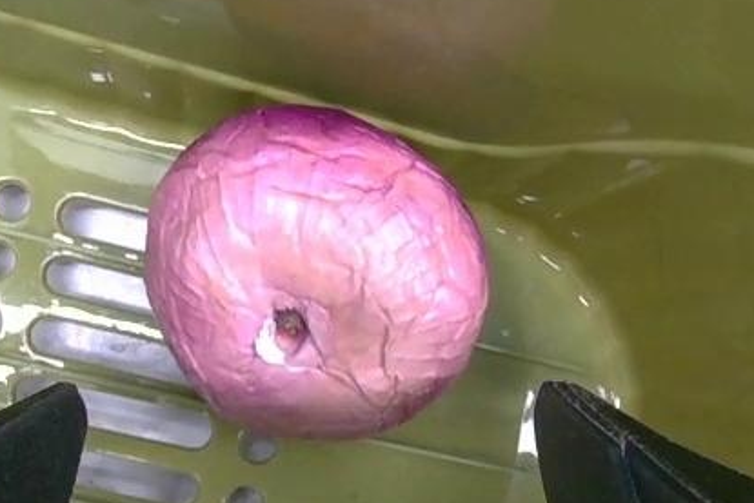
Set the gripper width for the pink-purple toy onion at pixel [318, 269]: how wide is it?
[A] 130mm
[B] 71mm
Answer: B
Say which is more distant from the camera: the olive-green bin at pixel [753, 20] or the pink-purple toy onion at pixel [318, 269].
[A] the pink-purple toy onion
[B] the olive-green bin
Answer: A
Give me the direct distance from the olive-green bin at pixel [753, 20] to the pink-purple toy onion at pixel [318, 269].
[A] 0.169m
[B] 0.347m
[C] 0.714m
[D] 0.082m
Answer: D
